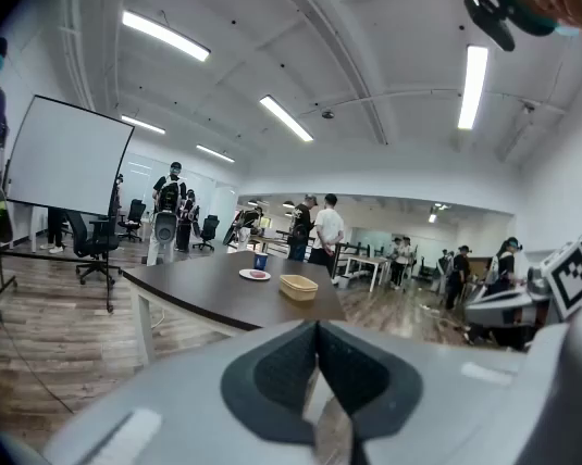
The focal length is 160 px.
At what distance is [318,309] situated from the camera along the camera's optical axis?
550mm

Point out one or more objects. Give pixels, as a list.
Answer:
- shallow yellow container (299, 286)

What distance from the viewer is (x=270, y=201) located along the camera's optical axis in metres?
6.05

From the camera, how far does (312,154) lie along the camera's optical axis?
182.08 inches

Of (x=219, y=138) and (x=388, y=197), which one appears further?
(x=219, y=138)

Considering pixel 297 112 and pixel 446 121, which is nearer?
pixel 446 121

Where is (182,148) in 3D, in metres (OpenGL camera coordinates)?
(-3.568, 2.716, -4.612)

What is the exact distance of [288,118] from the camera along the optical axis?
2577 mm

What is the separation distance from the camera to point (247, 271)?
2.792 feet

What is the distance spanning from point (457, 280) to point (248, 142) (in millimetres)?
7305

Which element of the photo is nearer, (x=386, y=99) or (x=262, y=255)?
(x=262, y=255)

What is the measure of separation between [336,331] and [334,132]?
15.101 feet

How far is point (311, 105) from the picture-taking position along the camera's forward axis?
3.09 m

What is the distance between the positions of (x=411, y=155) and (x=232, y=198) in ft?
19.17

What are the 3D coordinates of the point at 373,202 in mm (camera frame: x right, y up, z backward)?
(2742, 1031, -5007)

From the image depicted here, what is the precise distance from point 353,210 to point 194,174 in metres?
5.53

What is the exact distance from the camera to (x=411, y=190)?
114.13 inches

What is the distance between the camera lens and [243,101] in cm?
332.2
